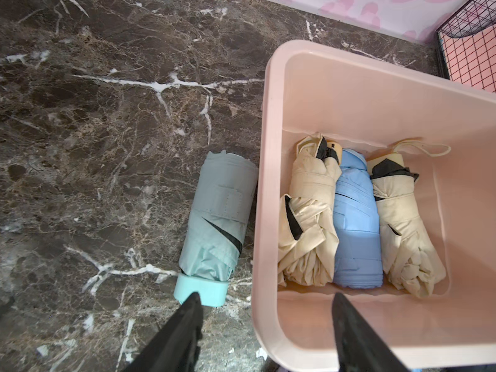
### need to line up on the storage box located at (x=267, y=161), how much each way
Go 0.1 centimetres right and 3.9 centimetres up.

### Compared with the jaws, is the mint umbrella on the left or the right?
Left, that's it.

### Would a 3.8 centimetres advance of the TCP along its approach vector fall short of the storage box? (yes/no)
yes

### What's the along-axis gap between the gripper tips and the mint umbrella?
Roughly 12.2 centimetres.

